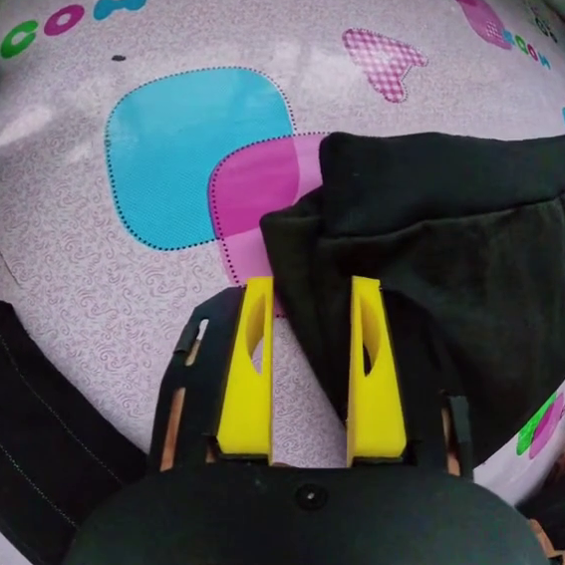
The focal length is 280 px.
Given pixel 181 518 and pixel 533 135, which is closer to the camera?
pixel 181 518

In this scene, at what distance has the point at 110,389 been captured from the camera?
183mm

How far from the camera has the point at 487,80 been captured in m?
0.251

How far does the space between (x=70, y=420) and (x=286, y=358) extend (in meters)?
0.162

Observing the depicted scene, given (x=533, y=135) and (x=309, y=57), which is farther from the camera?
(x=533, y=135)

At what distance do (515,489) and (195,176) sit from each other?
790 millimetres

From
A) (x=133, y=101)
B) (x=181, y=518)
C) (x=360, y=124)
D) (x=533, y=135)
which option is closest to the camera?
(x=181, y=518)

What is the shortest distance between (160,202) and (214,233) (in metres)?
0.044

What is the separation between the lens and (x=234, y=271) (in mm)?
199

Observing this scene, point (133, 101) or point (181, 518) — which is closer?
point (181, 518)

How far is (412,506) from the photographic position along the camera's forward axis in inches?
1.63

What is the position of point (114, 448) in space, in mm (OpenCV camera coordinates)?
(-117, 112, 152)

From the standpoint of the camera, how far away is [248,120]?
0.191 metres

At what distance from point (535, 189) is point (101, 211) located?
37.3cm

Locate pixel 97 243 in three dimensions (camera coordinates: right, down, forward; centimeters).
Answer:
(-13.2, -2.7, 17.4)

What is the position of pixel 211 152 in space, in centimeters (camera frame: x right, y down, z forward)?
(-5.2, -9.3, 18.7)

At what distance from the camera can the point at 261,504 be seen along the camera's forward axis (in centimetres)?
4.5

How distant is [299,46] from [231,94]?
3.20 inches

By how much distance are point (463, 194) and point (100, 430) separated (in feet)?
1.034

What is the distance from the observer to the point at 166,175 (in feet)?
0.596

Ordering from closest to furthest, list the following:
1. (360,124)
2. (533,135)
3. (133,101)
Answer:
(133,101) → (360,124) → (533,135)

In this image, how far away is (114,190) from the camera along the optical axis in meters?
0.174

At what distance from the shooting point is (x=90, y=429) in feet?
0.478
